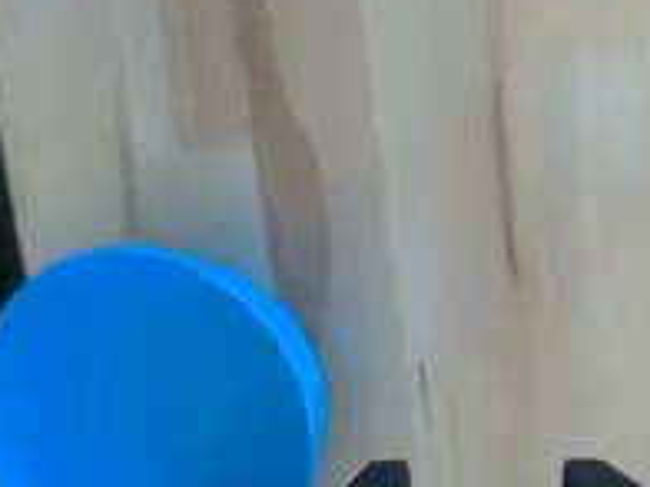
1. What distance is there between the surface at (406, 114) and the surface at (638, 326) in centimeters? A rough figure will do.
10 cm.
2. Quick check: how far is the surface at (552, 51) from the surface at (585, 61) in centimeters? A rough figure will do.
1 cm.
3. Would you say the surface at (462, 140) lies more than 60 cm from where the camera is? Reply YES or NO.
NO.
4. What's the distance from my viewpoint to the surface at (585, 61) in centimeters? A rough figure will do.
32 cm.
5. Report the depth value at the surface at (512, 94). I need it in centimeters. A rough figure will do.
33 cm.
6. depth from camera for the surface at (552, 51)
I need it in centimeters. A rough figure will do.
33 cm.
